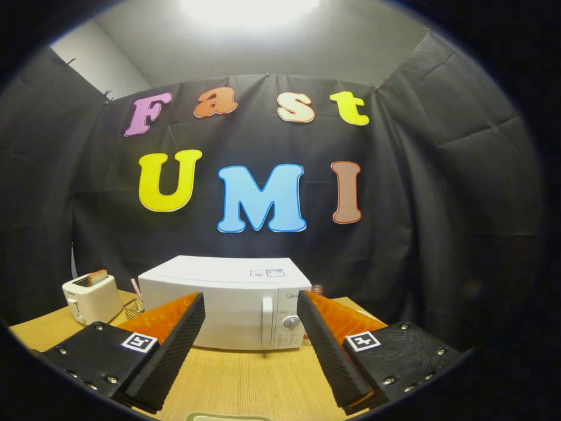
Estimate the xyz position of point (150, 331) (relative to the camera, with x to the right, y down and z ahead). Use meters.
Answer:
(-0.068, 0.076, 0.070)

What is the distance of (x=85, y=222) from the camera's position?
616mm

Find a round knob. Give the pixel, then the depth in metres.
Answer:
(290, 321), 0.359 metres

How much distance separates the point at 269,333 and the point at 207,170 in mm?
708

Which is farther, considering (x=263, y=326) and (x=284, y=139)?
(x=284, y=139)

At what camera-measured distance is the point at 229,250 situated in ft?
2.430

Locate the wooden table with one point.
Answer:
(236,381)

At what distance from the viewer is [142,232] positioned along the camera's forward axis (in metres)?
0.693

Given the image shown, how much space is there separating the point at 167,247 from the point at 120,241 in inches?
9.70

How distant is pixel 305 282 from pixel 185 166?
2.304 feet

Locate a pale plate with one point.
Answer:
(228,420)

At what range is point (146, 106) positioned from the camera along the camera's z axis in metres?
0.762

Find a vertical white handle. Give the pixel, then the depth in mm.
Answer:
(267, 320), 353 mm

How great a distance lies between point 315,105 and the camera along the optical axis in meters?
0.853

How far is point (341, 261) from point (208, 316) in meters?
0.580

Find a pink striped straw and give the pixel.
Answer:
[136,289]

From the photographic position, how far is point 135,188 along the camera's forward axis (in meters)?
0.708

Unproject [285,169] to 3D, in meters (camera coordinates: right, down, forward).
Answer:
(0.022, -0.189, 0.788)

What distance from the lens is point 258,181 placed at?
77.8cm

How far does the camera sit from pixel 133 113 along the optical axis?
2.439 feet

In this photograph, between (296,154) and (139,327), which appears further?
(296,154)

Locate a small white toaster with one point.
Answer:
(91,298)
